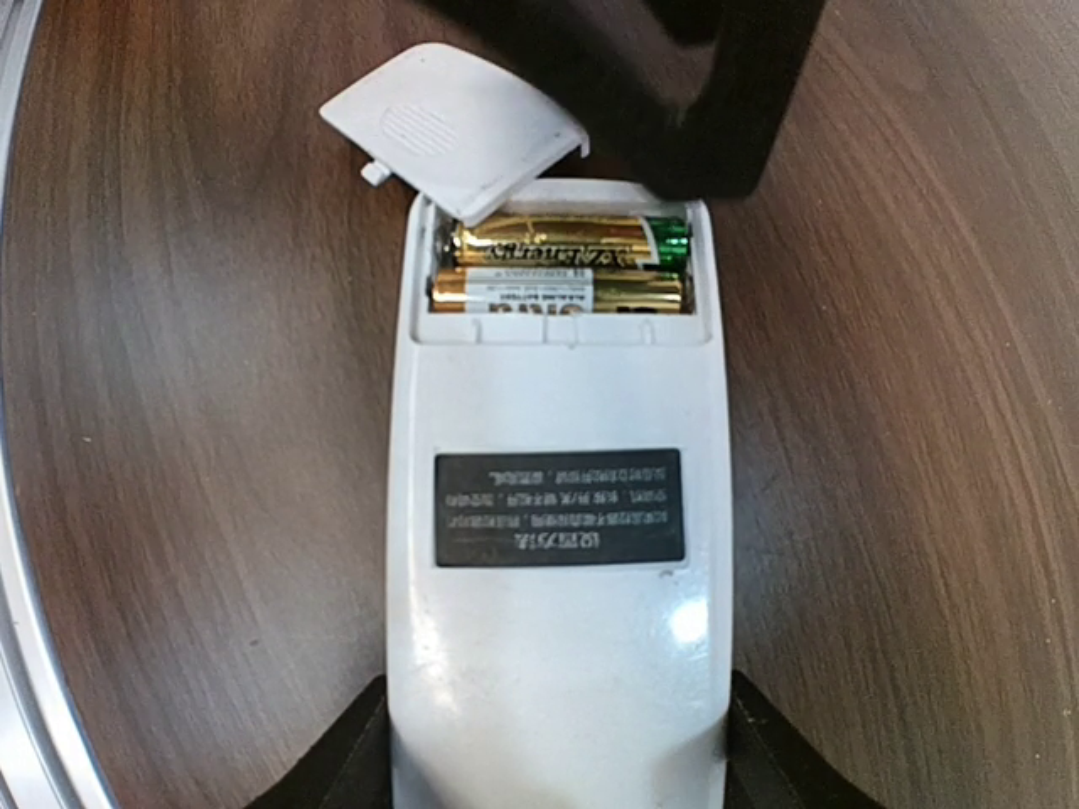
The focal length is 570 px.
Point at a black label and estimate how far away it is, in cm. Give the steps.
Location: (542, 506)
Opposite edges: (435, 512), (682, 505)
Span in pixels = sqrt((682 - 435)^2 + (512 - 505)^2) = 247 px
Actual span: about 3.7 cm
Distance from the camera = focal length * actual span / span in pixels = 570 * 3.7 / 247 = 8.5 cm
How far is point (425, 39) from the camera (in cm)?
12.0
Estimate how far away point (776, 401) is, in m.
0.110
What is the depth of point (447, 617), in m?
0.078
